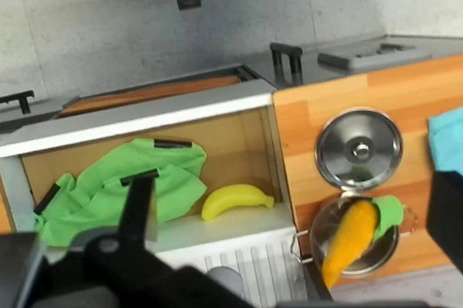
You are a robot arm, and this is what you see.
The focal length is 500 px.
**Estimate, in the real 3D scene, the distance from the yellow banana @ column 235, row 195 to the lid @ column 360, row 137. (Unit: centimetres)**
19.2

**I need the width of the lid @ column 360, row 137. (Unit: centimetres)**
9.3

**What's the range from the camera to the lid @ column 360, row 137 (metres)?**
0.557

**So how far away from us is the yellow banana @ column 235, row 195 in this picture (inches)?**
26.4

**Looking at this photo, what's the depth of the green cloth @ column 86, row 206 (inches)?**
26.3

